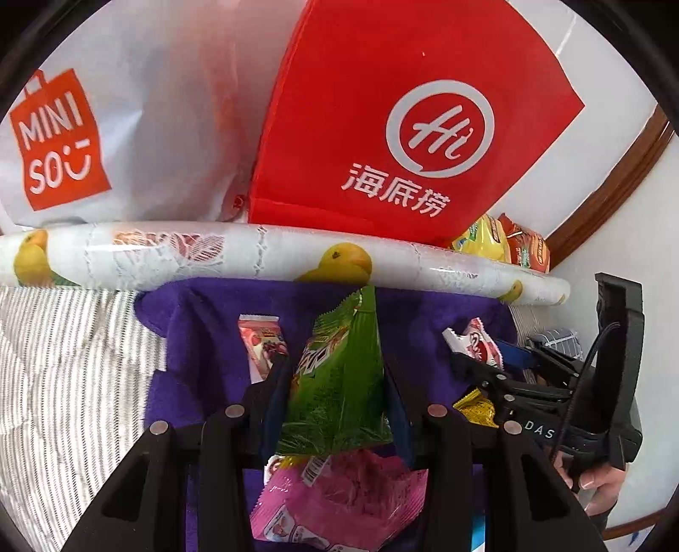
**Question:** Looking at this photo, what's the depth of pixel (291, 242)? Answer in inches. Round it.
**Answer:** 6

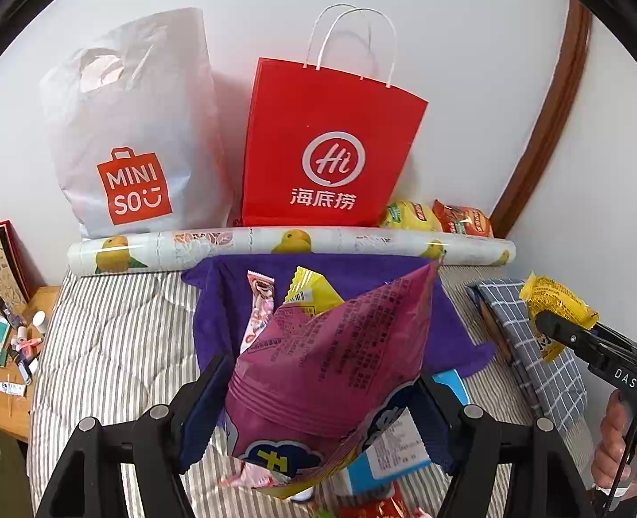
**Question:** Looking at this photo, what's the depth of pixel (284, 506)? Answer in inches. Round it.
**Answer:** 7

